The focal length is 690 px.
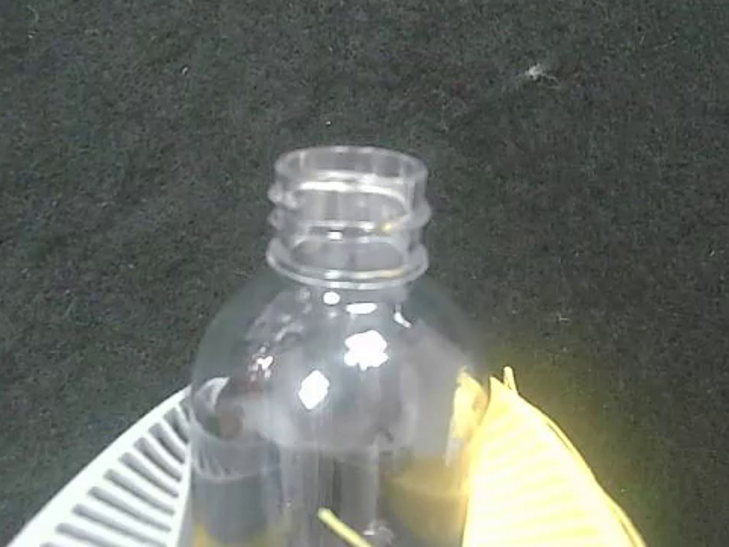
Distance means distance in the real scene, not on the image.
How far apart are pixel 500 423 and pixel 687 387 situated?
121 mm

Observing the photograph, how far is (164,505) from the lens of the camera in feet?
0.311

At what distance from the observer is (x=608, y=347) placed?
21.0 cm

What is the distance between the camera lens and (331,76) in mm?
221

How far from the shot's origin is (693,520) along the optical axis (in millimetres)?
198

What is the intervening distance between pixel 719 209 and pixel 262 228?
0.495 ft

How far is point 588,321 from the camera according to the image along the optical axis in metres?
0.211

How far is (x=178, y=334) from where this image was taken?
0.185 meters

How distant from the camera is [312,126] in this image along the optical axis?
21.3 centimetres

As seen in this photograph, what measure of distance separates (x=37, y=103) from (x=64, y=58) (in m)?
0.017

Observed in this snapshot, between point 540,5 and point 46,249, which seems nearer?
point 46,249

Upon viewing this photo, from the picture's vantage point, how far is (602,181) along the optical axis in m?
0.229

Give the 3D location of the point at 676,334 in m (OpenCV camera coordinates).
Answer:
(0.096, 0.019, 0.216)

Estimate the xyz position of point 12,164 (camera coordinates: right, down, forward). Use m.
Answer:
(-0.098, -0.030, 0.190)

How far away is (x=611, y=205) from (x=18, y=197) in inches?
7.04

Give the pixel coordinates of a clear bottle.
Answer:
(343,337)
